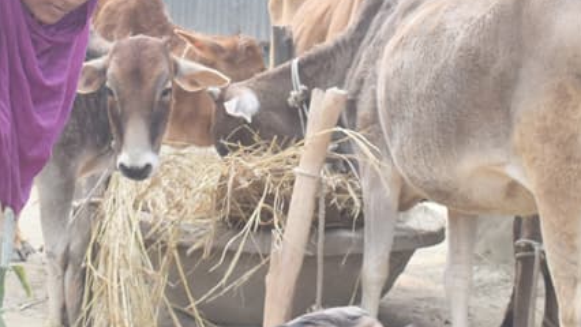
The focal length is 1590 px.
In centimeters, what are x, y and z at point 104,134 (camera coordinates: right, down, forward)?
(-86, -14, 735)

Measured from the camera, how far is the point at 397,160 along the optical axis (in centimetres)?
648

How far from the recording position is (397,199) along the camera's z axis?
6.80 metres

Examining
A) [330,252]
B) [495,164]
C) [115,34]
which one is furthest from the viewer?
[115,34]

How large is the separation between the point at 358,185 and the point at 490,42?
1.62 metres

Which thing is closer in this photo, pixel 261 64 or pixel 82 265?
pixel 82 265

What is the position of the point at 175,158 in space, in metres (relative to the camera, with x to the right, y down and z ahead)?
(-0.54, -0.02, 7.39)

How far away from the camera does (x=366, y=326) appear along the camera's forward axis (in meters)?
3.98

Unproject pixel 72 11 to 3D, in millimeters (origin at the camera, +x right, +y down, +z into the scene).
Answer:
(-536, -375, 3897)

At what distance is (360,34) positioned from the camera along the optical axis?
763 cm

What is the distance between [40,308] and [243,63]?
220 centimetres

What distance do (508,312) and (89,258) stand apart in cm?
206

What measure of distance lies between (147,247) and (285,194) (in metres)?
0.64

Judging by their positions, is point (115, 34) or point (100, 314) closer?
point (100, 314)

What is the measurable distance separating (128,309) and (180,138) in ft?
7.79

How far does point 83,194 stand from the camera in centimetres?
783

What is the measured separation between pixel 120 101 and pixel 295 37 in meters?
3.19

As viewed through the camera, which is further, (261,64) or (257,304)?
(261,64)

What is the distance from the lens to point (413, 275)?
29.4 ft

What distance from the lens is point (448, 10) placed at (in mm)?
6318

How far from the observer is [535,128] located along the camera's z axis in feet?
18.4

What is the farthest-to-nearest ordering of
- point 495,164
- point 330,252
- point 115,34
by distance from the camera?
point 115,34 > point 330,252 > point 495,164

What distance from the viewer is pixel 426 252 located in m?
9.61
